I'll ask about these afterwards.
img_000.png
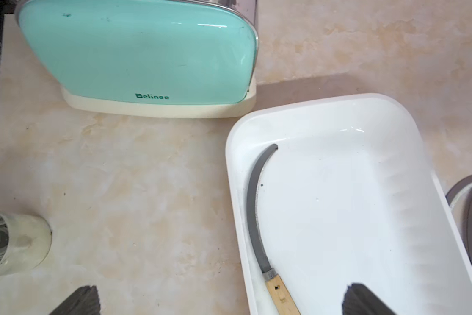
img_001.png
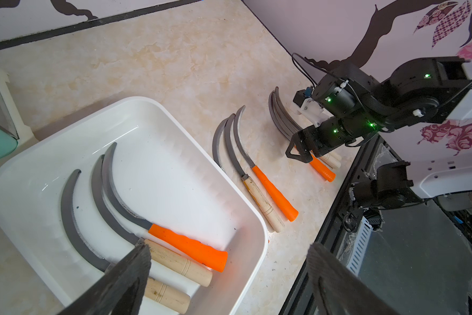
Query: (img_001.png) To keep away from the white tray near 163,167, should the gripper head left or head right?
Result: Right
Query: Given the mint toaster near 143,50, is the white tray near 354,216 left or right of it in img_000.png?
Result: Right
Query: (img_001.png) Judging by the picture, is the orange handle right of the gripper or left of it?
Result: Left
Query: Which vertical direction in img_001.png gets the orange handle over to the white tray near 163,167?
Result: Up
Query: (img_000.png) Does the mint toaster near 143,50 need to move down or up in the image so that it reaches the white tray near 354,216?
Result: Down
